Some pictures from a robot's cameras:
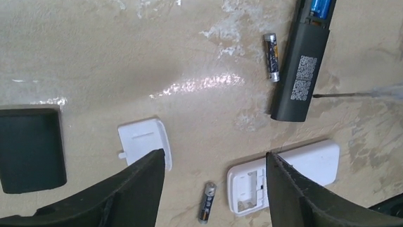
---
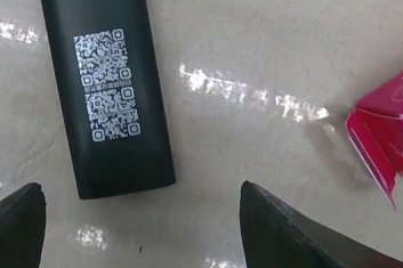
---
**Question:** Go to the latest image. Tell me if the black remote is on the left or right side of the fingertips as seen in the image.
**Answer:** Left.

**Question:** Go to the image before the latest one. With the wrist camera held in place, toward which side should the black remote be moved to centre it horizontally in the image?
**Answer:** Left.

